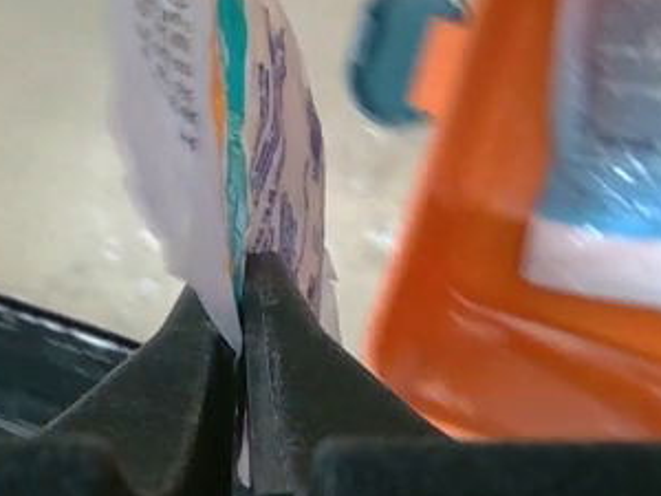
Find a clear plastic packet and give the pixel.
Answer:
(217, 89)

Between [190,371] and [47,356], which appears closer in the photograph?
[190,371]

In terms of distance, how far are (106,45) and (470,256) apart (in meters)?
0.194

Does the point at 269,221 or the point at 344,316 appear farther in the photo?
the point at 344,316

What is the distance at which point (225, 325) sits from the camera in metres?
0.109

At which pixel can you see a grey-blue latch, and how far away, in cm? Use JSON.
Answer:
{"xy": [395, 49], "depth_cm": 30.0}

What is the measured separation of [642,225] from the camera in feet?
1.244

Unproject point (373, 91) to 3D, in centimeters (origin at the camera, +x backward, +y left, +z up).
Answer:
(-30.6, -1.3, 5.0)

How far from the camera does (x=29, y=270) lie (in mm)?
484

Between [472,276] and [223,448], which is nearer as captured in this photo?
[223,448]

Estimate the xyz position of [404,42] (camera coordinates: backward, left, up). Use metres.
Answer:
(-0.297, -0.022, 0.064)

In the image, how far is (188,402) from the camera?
0.087 metres

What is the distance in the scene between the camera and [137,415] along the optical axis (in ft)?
0.274

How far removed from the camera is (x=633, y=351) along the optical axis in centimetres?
40.6

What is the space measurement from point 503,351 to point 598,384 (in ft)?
0.130

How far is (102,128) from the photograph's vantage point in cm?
45.4

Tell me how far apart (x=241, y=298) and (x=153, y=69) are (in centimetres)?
3.0

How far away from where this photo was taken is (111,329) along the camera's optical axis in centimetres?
48.0

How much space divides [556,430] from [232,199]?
0.262 m
